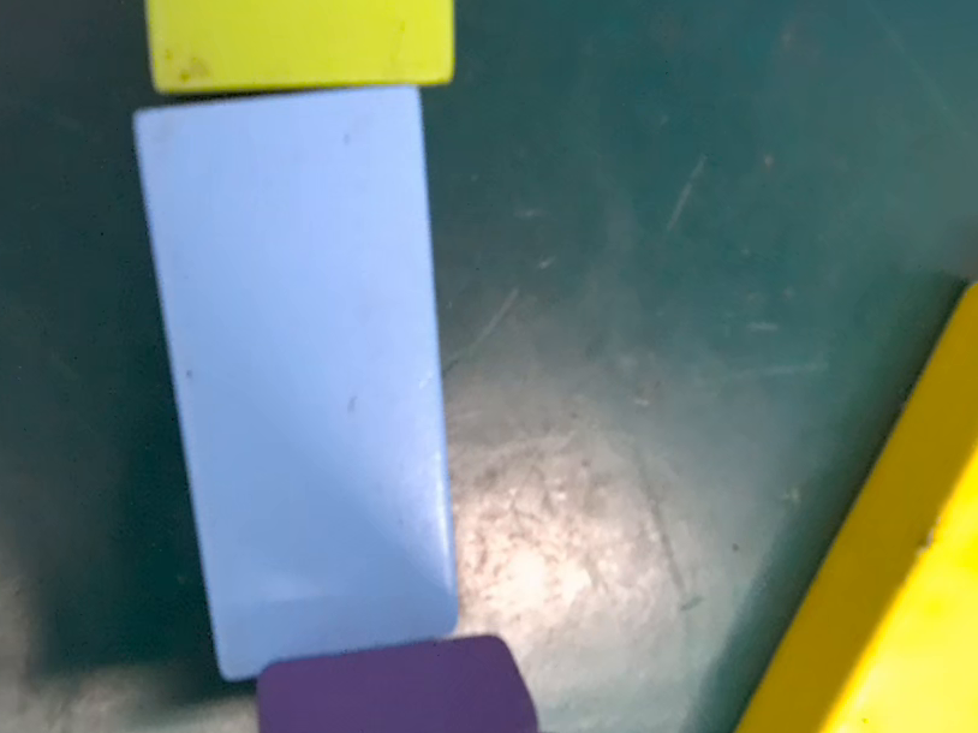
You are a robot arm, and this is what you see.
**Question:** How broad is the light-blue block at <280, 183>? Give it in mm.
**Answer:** 28 millimeters, roughly.

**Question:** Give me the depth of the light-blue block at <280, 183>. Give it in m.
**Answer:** Depth: 0.081 meters.

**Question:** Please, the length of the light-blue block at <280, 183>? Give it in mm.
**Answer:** It comes to about 60 millimeters.

